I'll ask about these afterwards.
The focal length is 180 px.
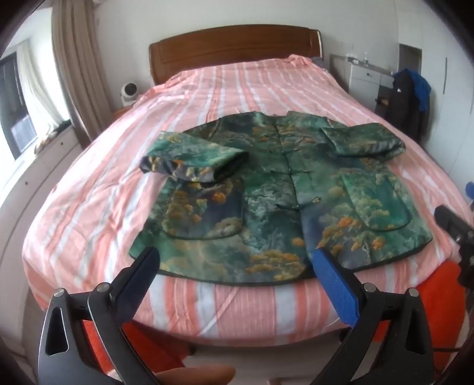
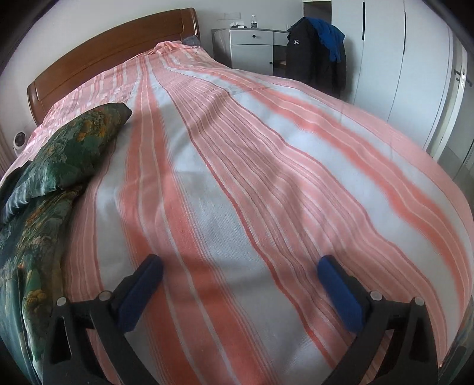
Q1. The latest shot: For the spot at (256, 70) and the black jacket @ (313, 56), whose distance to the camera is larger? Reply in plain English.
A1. the spot at (256, 70)

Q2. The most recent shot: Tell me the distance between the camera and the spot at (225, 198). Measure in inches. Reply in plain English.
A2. Somewhere near 5.8 inches.

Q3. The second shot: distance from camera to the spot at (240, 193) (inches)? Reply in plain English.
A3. The depth is 5.9 inches.

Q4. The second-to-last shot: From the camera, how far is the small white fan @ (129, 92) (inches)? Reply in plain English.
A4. Looks like 64.9 inches.

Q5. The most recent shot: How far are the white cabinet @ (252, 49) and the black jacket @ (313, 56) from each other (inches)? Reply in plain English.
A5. I'd say 22.5 inches.

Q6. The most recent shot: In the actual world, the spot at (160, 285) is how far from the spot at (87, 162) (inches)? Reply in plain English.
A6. The distance is about 6.7 inches.

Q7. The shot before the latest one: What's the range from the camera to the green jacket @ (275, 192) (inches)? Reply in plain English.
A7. Roughly 13.2 inches.

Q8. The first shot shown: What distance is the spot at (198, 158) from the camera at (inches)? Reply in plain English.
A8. About 15.4 inches.

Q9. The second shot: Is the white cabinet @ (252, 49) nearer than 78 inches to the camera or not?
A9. yes

